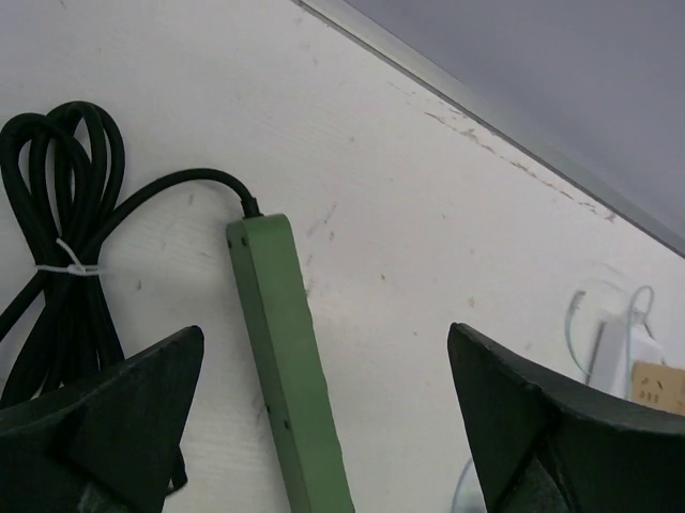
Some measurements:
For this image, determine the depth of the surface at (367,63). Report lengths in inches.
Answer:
11.9 in
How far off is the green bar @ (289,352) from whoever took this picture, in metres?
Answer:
0.227 m
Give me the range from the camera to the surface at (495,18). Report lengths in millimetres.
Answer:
295 mm
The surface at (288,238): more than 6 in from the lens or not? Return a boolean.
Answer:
True
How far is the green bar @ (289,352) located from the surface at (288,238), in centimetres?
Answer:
6.2 cm
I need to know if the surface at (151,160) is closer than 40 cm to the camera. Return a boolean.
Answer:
True
